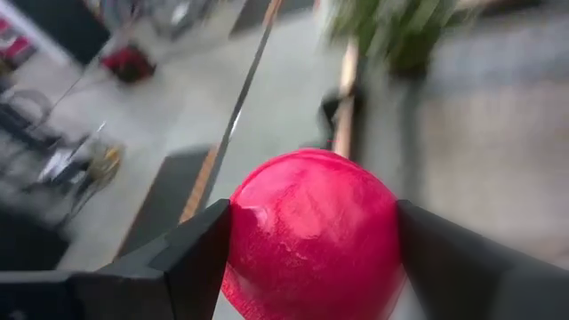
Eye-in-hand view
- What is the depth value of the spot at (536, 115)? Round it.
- Around 1ft
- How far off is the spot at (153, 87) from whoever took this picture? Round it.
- Around 10ft
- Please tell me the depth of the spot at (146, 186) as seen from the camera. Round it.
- Around 7ft
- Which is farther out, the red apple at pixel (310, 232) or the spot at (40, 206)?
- The spot at (40, 206)
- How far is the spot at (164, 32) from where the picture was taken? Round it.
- Around 11ft
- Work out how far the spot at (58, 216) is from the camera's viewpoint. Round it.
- Around 7ft
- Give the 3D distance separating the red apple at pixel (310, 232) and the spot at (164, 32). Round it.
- Around 13ft
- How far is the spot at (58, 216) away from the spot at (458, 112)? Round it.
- Around 9ft
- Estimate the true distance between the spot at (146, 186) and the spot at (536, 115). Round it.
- Around 7ft
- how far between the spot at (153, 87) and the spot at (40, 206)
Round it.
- Around 5ft
